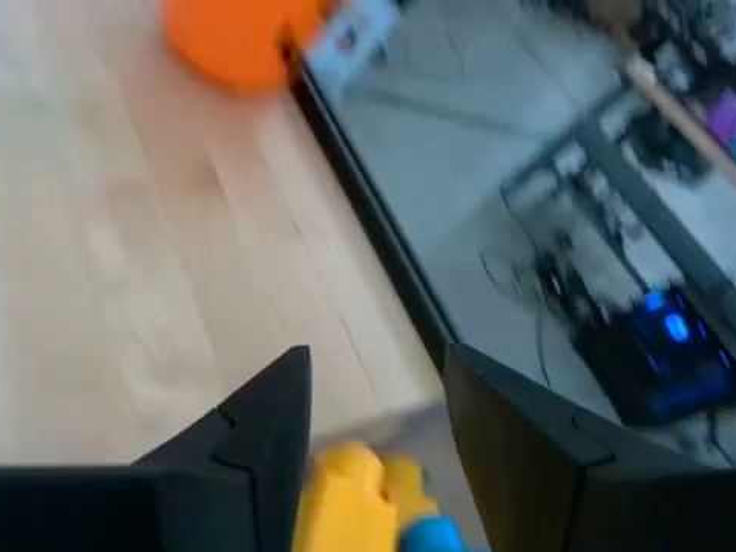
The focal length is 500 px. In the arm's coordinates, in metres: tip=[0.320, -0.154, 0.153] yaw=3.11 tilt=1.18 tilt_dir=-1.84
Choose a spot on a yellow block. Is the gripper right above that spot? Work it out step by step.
Yellow block: pixel (354, 492)
Where the gripper would land: (176, 542)
Gap right in the image ≈ 0.043 m
Gap up in the image ≈ 0.005 m
Image right, in the arm's axes = (cos(yaw), sin(yaw)) = (cos(3.11), sin(3.11)) = (-1.000, 0.032)
Image up, in the arm's axes = (-sin(yaw), cos(yaw)) = (-0.032, -1.000)
Move = gap right * image right + gap up * image up = 0.043 * (-1.000, 0.032) + 0.005 * (-0.032, -1.000) = (-0.043, -0.004) m
New position = tip + move = (0.320, -0.154) + (-0.043, -0.004) = (0.277, -0.158) m
Length of the move = sqrt((-0.043)^2 + (-0.004)^2) = 0.043 m
Lined up (within 0.02 m)? 0.043 >= 0.02, so no
